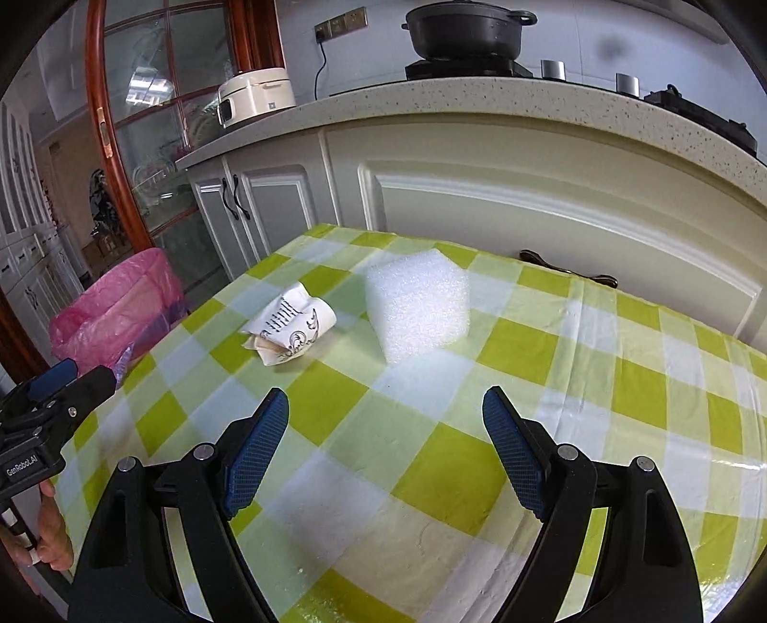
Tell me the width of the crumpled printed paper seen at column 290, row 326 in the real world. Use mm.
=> 65 millimetres
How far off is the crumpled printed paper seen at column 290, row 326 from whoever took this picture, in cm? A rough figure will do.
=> 21 centimetres
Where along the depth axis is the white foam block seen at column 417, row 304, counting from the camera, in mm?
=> 192 millimetres
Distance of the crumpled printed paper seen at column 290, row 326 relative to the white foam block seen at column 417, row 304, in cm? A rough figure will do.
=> 9 centimetres
